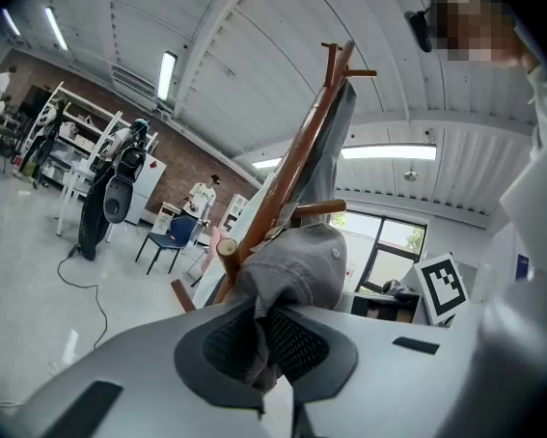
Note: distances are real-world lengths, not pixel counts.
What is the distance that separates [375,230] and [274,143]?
2877mm

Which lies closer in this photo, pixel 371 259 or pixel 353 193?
pixel 371 259

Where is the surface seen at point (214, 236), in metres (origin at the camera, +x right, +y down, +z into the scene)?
(-0.751, 0.227, 1.759)

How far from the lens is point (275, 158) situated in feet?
9.416

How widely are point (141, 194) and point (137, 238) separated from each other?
3.389 feet

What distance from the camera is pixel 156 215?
3.006m

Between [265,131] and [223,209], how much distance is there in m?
2.584

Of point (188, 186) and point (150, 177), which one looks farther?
point (188, 186)

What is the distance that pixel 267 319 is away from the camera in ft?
0.298

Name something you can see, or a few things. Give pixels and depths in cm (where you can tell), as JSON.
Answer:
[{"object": "cap", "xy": [299, 263]}, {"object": "rack peg", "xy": [227, 249], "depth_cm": 10.7}]

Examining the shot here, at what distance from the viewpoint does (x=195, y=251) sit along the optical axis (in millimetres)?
3094

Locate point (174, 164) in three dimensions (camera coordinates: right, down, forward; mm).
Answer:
(-2488, -1418, 3103)

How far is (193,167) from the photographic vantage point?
345.6cm

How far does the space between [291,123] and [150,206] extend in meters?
3.637

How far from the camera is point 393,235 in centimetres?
273.2

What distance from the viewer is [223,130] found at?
3047 millimetres

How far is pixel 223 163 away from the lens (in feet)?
13.130

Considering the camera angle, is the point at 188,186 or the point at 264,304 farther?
the point at 188,186
